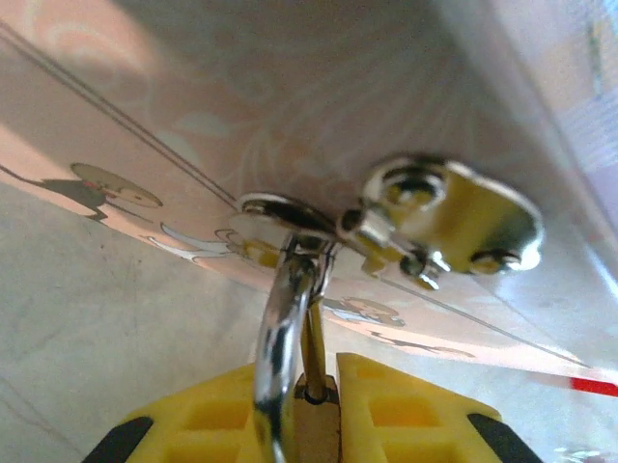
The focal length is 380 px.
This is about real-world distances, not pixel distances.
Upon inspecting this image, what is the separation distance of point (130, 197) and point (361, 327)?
83 mm

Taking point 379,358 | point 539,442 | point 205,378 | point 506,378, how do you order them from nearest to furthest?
1. point 205,378
2. point 379,358
3. point 506,378
4. point 539,442

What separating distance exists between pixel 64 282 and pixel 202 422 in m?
0.041

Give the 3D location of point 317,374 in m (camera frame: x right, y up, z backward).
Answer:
(0.003, -0.030, -0.079)

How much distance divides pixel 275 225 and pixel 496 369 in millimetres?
204

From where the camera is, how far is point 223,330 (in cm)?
10.2

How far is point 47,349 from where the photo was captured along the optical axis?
0.076 m

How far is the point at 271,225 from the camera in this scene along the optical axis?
0.061 metres

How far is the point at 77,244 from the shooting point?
0.081 meters

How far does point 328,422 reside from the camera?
0.244 feet

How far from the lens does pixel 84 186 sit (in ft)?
0.222

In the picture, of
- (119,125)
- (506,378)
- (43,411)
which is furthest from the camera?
(506,378)

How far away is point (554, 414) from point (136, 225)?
314 millimetres

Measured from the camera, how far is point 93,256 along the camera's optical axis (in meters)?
0.083

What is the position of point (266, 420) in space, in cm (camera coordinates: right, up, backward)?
(-0.6, -2.8, -5.6)

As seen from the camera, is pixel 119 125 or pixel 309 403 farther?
pixel 309 403

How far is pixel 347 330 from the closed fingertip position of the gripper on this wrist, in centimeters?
4.3

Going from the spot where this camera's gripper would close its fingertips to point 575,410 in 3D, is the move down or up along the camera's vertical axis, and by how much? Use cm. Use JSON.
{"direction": "down", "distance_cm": 10.7}

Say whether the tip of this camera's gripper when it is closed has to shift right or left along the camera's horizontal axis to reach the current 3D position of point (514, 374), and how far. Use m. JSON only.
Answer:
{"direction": "right", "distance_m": 0.127}

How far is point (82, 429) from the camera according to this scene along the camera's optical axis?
7.8cm

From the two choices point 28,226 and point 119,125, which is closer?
point 119,125

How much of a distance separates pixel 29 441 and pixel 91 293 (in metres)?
0.029

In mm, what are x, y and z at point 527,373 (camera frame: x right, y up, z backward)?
(144, -91, -241)

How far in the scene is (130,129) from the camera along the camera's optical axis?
0.155ft

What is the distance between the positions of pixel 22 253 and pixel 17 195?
12mm

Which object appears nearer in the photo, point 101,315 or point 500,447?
point 500,447

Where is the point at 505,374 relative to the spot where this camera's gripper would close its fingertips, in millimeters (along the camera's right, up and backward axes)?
(117, -47, -126)
